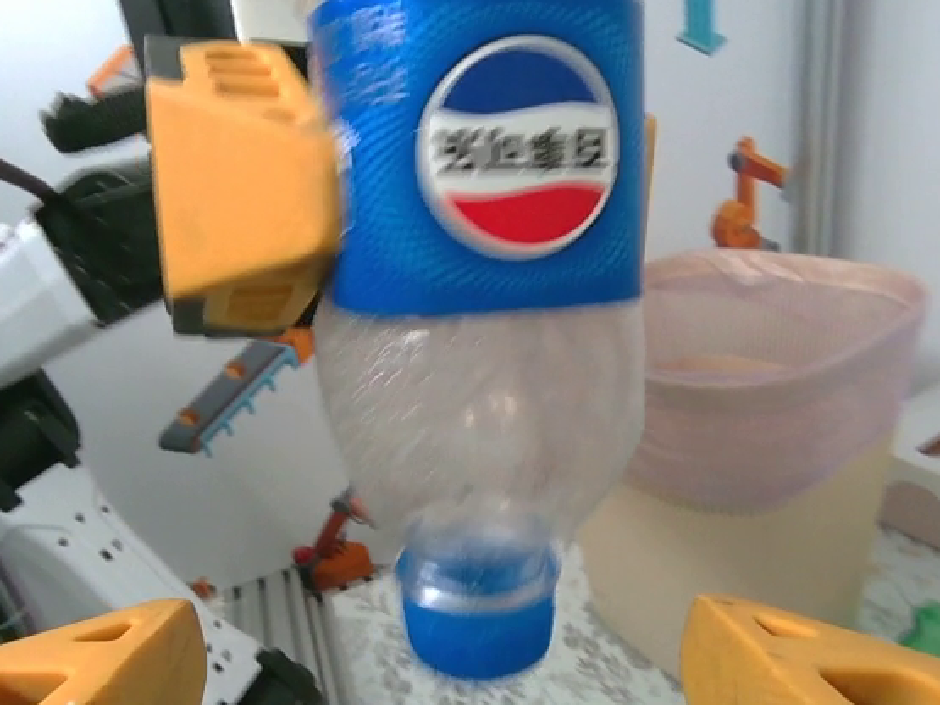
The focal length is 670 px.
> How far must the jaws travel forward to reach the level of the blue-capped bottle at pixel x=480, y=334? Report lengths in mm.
15 mm
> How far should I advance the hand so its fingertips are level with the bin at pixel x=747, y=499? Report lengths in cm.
27.1 cm
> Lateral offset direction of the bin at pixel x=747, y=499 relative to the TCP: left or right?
right
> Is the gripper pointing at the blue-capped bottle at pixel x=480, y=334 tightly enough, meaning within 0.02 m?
nope
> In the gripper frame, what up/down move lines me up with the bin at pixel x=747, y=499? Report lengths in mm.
172 mm down
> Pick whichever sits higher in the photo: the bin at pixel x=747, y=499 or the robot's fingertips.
the bin at pixel x=747, y=499
